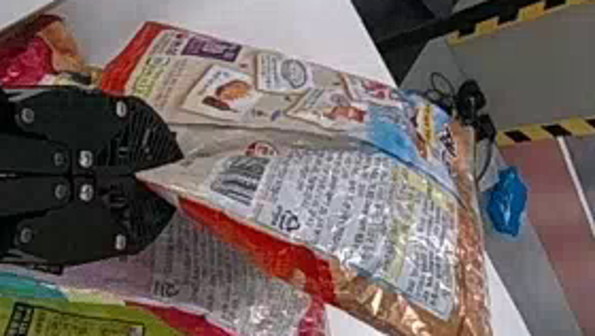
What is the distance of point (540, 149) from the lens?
2874mm

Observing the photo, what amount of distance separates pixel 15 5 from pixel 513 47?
2086mm

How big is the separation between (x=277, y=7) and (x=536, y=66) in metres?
1.91

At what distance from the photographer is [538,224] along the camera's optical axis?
273.8 cm

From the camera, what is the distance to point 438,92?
2009 millimetres

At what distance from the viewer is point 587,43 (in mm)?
1788

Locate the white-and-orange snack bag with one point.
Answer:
(343, 207)

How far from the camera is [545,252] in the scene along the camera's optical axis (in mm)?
2769

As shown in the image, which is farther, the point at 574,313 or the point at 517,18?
the point at 574,313

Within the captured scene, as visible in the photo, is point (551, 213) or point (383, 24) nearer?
point (383, 24)

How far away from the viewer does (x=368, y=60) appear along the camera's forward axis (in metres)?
0.50

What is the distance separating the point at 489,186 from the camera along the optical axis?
7.055ft

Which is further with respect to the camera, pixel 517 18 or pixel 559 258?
pixel 559 258

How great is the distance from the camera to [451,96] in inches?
81.86

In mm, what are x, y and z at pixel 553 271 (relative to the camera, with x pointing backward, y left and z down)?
(-2831, -1627, 656)

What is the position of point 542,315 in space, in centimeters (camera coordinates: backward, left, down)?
(-264.7, -145.9, 88.0)

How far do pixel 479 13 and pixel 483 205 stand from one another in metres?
1.24

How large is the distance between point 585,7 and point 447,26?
85.7 cm
